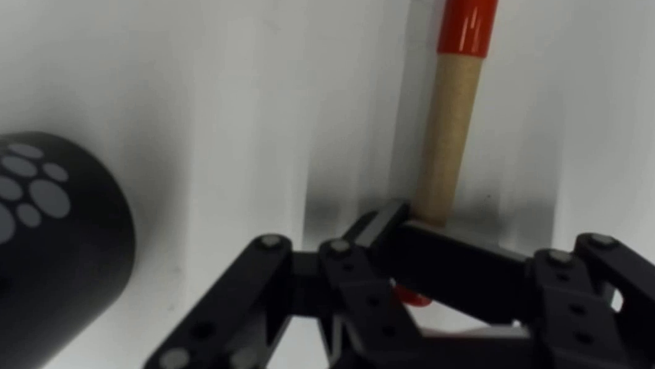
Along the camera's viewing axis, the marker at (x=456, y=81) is 14.3 centimetres out.
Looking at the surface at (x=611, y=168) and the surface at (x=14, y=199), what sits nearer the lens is the surface at (x=14, y=199).
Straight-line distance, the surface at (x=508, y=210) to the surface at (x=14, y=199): 15.5 centimetres.
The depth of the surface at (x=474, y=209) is 16.4 centimetres.
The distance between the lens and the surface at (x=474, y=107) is 15.7 centimetres.
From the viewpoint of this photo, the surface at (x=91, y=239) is 14.3 centimetres away.
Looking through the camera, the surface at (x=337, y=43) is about 15.6 centimetres away.
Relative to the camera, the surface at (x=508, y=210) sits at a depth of 16.3 centimetres.
